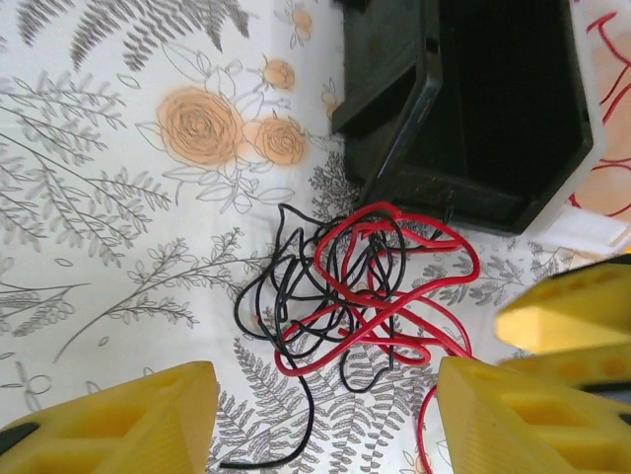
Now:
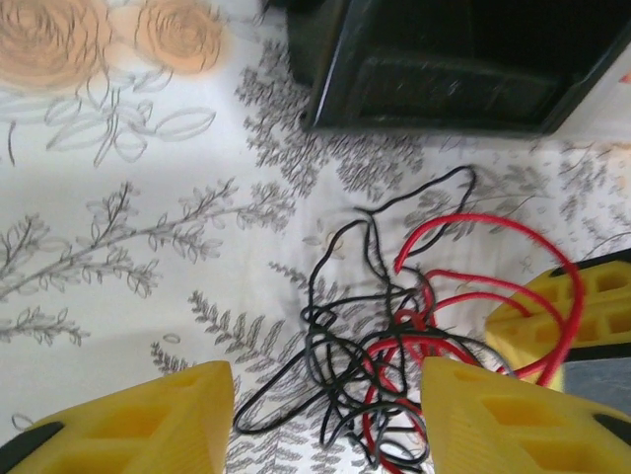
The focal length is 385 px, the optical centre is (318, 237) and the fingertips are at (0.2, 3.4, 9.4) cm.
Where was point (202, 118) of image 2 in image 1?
[287, 194]
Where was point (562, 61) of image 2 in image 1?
[523, 186]
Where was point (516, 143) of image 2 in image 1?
[496, 240]
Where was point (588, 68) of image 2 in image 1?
[541, 192]
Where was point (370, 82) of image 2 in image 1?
[400, 184]
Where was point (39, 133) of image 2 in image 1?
[194, 189]
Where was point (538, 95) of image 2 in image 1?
[509, 206]
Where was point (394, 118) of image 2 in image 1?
[413, 208]
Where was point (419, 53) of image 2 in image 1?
[431, 171]
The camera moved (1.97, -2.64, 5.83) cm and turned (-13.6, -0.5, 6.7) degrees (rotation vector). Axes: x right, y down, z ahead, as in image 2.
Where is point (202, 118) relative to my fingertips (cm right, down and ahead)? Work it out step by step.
Match in image 1: (287, 194)
Lens distortion: small
Without the rotation = (287, 194) rotated by (13.6, 0.5, -6.7) degrees = (278, 101)
Parallax in x = 278 - 202 = 76 px
Pixels from centre = 278 - 318 = -40 px
Depth = (focal length × move right - pixels from centre × move ahead) / parallax = (385 × 1.97 - (-40) × 5.83) / 76 = (758.45 - (-233.2)) / 76 = 991.65 / 76 = 13.0 cm
Right of the camera = (x - centre x) × depth / focal length = (202 - 318) × 13.0 / 385 = -3.9 cm
Down from the camera = (y - centre y) × depth / focal length = (118 - 237) × 13.0 / 385 = -4.0 cm
Offset = (right, down, depth) - fingertips = (-3.9, -4.0, 13.0) - (0.2, 3.4, 9.4) = (-4.1, -7.4, 3.6) cm
Between the fingers? no
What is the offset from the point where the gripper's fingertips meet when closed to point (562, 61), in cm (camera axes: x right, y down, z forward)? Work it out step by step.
Match in image 1: (523, 186)
Lens distortion: small
Without the rotation = (523, 186) rotated by (13.6, 0.5, -6.7) degrees = (529, 61)
Parallax in x = 529 - 562 = -33 px
Pixels from centre = 529 - 318 = 211 px
Depth = (focal length × move right - pixels from centre × move ahead) / parallax = (385 × 1.97 - 211 × 5.83) / (-33) = (758.45 - 1230.13) / (-33) = -471.68 / (-33) = 14.3 cm
Right of the camera ≈ 9.2 cm
Down from the camera ≈ -6.6 cm
Offset = (right, down, depth) - fingertips = (9.2, -6.6, 14.3) - (0.2, 3.4, 9.4) = (9.0, -10.0, 4.9) cm
Between the fingers? no
